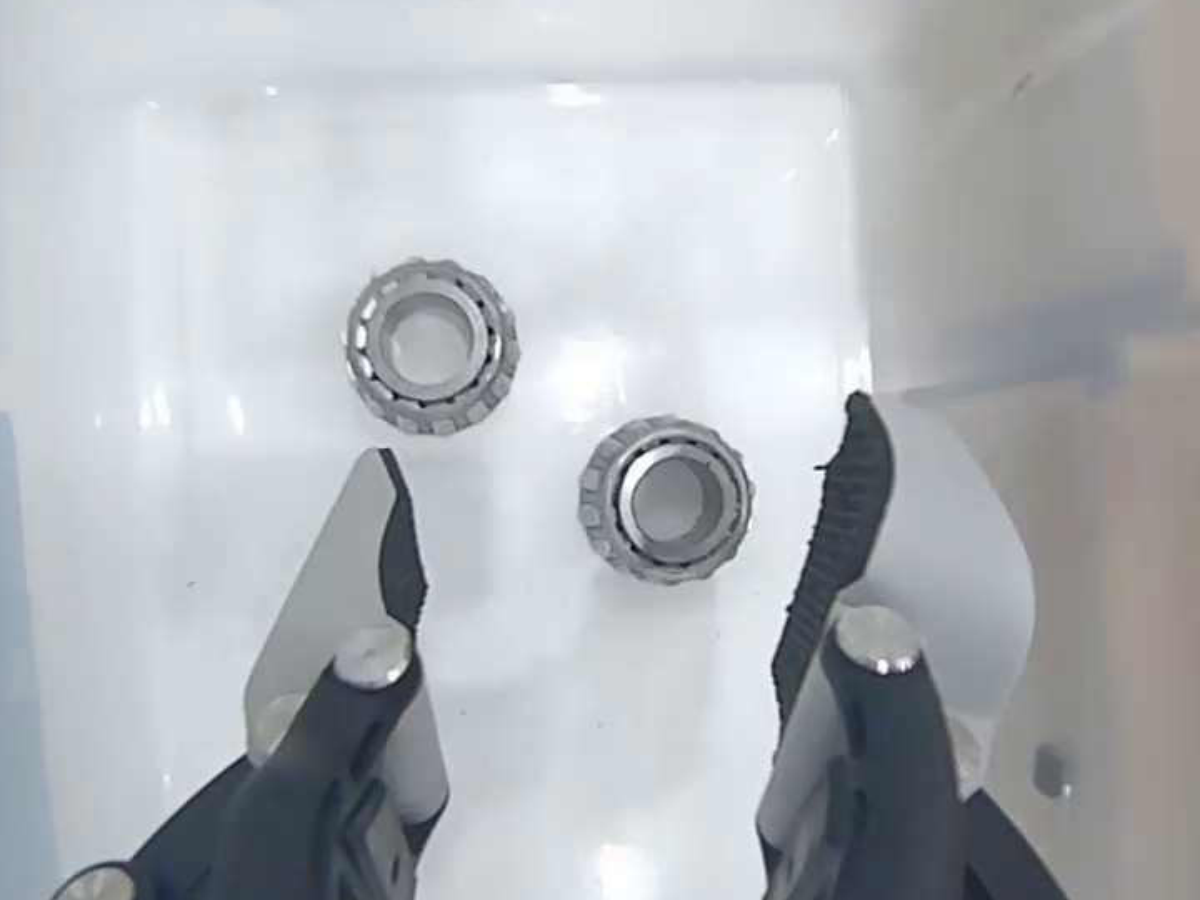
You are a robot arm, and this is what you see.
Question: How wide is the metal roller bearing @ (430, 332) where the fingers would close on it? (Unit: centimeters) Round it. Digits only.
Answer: 4

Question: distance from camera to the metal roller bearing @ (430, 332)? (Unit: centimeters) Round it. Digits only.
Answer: 17

